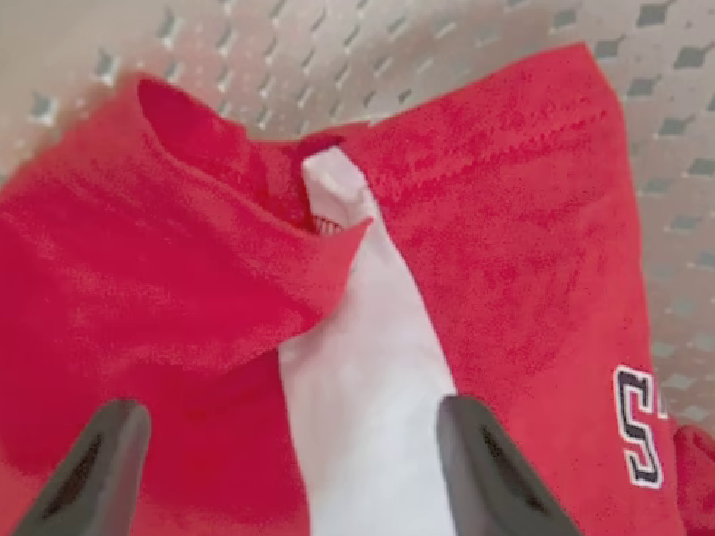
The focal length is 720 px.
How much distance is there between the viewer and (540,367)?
0.449 ft

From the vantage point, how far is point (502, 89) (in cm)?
15.0

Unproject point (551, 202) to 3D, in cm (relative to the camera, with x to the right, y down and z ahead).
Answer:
(3.7, -1.2, 14.7)

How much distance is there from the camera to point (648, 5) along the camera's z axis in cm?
15.9

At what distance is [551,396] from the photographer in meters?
0.137

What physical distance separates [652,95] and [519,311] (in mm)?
67

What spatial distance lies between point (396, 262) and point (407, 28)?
0.222ft

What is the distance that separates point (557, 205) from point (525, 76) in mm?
27

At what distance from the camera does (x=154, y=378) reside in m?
0.125

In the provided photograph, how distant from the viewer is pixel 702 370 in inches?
8.27

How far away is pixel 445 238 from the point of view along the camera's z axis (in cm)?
13.9

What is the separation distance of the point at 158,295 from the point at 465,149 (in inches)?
2.57

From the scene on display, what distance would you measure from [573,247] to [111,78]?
9.4 centimetres

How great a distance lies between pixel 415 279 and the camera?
0.135 m

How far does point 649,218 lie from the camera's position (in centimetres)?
19.3

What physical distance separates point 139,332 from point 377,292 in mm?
44

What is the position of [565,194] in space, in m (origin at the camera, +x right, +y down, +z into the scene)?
(0.040, -0.014, 0.148)

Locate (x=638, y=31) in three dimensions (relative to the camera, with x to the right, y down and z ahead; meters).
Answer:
(0.058, -0.049, 0.164)
